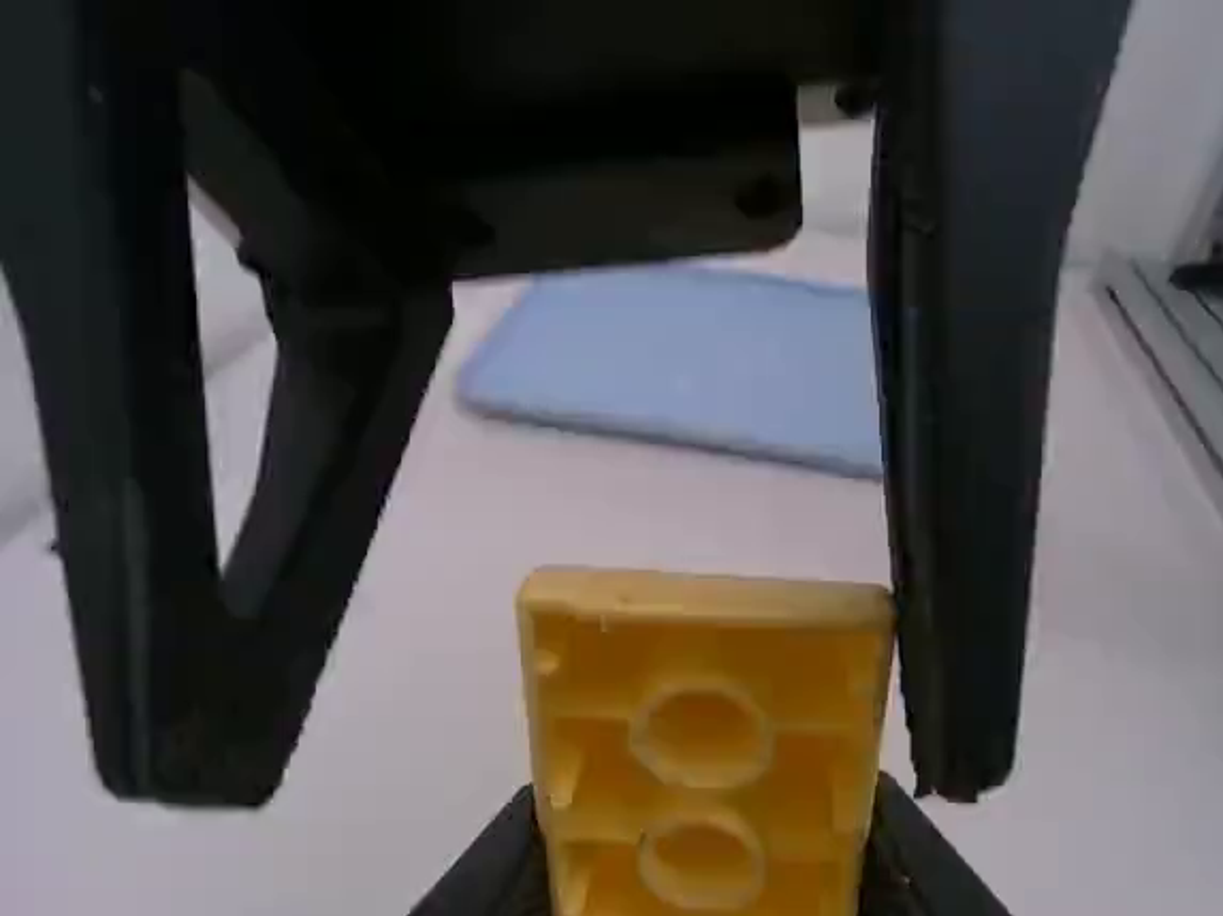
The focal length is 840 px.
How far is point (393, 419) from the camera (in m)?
0.098
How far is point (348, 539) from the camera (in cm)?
8.6
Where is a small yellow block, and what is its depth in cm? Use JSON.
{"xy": [705, 709], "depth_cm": 7.4}
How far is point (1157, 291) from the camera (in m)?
0.746
